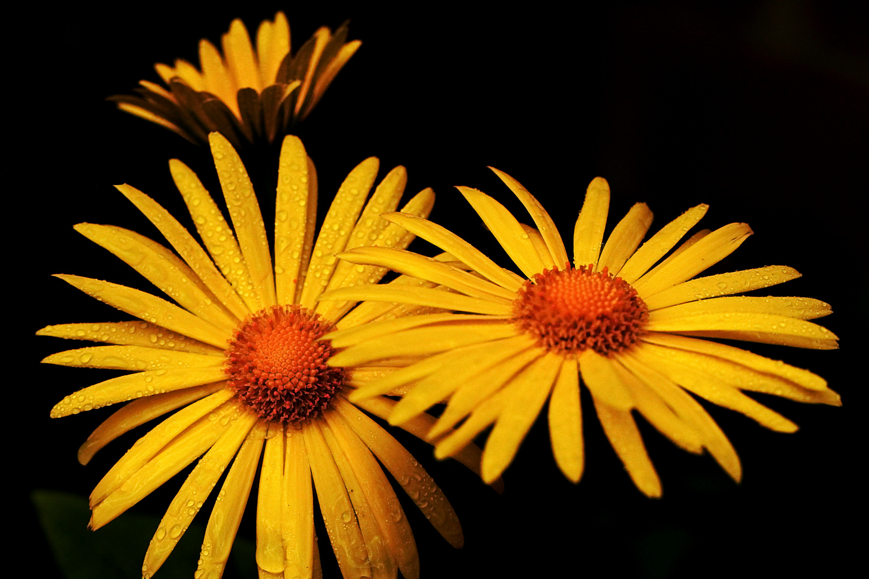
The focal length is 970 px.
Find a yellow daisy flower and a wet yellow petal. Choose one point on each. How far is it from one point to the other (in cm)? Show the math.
Yellow daisy flower: pixel (584, 336), depth ≈ 11.3 cm
Wet yellow petal: pixel (130, 336), depth ≈ 12.0 cm
Offset across the image ≈ 5.5 cm
Depth offset = 12.0 − 11.3 = 0.7 cm
Straight-line distance = √(offset across the image² + depth offset²) = √(5.5² + 0.7²) = 5.5 cm
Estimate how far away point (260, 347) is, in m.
0.124
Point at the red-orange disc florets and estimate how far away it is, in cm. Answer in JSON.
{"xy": [580, 310], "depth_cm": 11.3}
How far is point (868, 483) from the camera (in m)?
0.162
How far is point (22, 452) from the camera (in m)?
0.152
